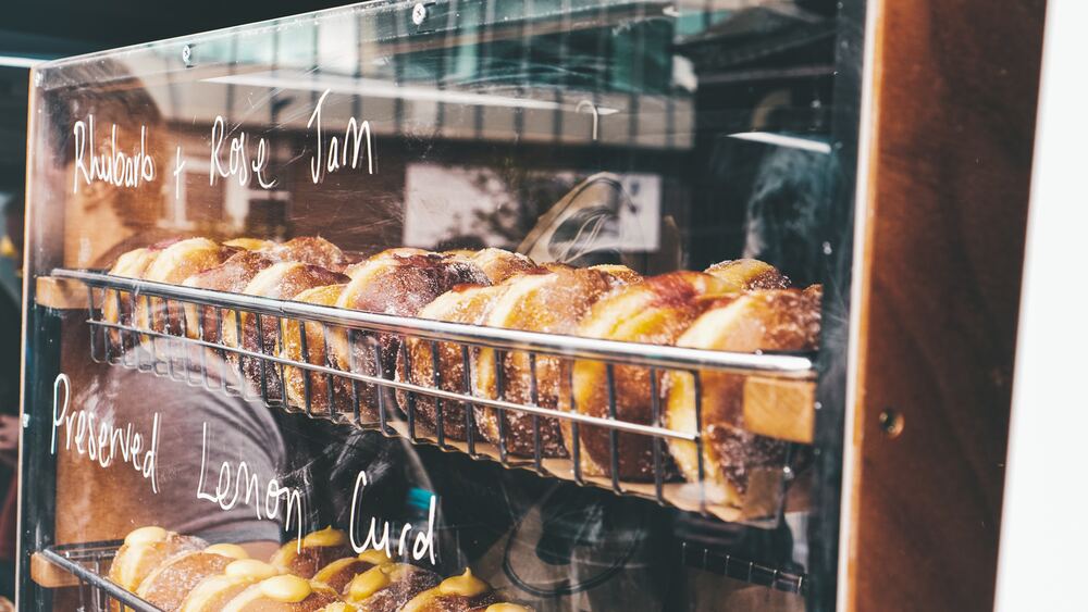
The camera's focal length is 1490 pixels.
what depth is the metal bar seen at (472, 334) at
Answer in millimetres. 796
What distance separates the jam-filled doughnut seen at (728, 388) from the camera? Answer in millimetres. 696
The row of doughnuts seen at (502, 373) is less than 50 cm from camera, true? no
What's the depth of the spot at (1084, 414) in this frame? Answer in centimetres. 75.3
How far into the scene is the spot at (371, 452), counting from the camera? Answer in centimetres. 103.4
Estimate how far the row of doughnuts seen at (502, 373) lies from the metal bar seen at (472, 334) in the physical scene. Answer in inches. 1.1
